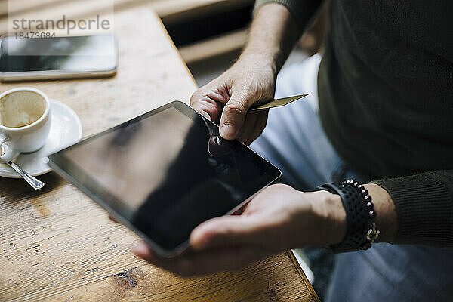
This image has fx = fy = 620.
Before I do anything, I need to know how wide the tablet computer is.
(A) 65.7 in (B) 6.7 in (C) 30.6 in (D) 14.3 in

(B)

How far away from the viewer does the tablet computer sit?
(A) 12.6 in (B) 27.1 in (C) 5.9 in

(B)

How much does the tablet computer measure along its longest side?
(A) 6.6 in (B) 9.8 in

(B)

